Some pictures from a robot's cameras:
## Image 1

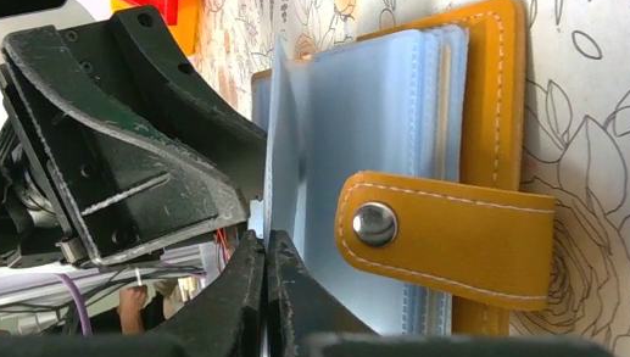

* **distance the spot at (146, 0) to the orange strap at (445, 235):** 0.410 m
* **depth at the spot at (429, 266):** 0.112 m
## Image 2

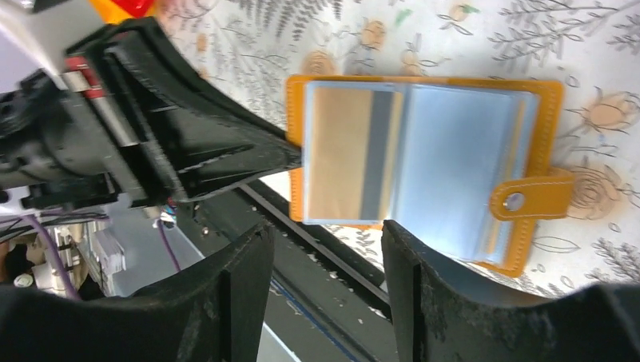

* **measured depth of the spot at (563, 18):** 0.157 m
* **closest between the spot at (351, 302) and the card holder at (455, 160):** the card holder at (455, 160)
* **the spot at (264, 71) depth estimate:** 0.309 m
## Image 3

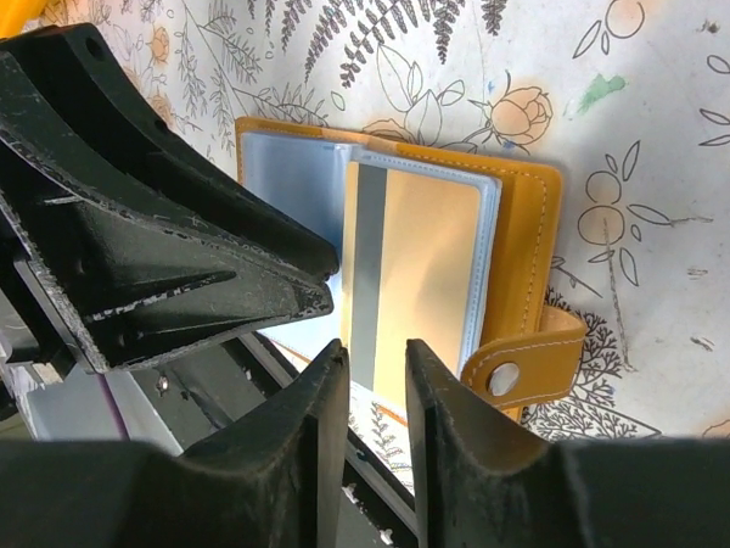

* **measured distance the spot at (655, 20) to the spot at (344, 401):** 0.118 m
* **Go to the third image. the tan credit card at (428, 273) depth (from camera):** 0.168 m
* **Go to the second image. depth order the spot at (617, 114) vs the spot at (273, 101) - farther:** the spot at (273, 101)
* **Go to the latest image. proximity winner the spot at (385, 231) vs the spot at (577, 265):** the spot at (577, 265)
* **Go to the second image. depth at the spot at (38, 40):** 0.156 m
